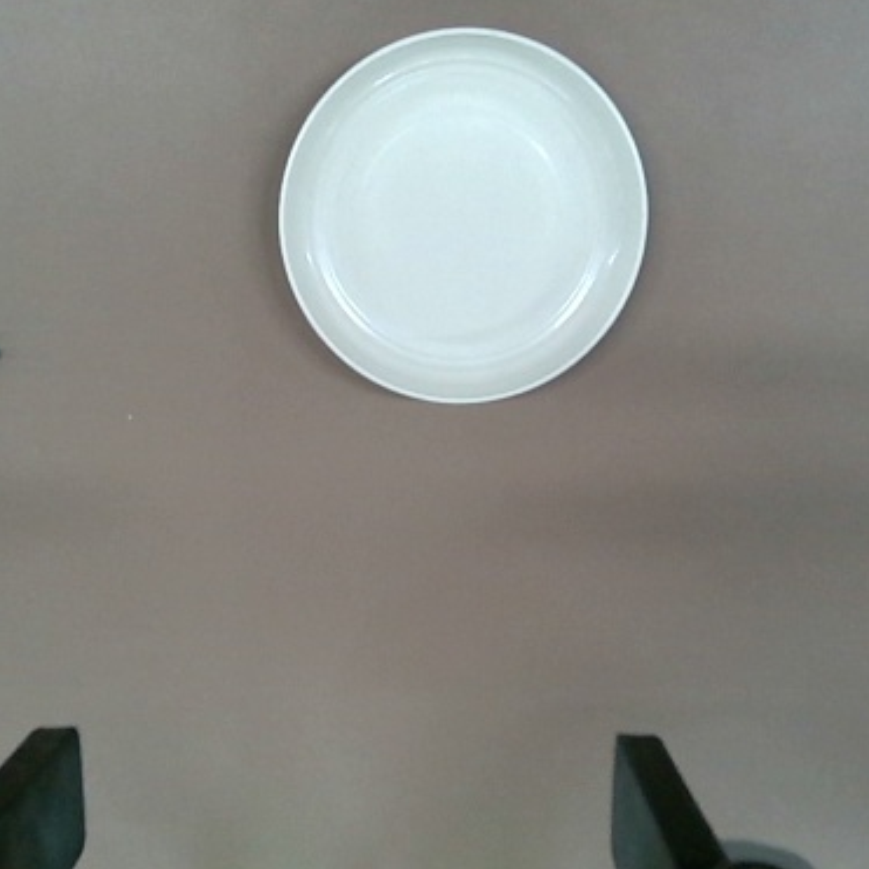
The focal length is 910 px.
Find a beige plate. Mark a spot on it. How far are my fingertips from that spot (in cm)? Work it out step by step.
Where the fingertips would meet: pixel (356, 755), depth ≈ 16.4 cm
Beige plate: pixel (464, 216), depth ≈ 50.4 cm
Forward = object depth - fingertip depth = 50.4 - 16.4 = 34.0 cm
Right of the fingertips ≈ 3.8 cm
Down from the fingertips ≈ -17.6 cm
Total distance = sqrt(forward^2 + right^2 + down^2) = sqrt(34.0^2 + 3.8^2 + (-17.6)^2) = 38.5 cm
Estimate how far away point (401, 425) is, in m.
0.55
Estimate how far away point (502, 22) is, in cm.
47.8
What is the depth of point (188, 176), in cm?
49.9
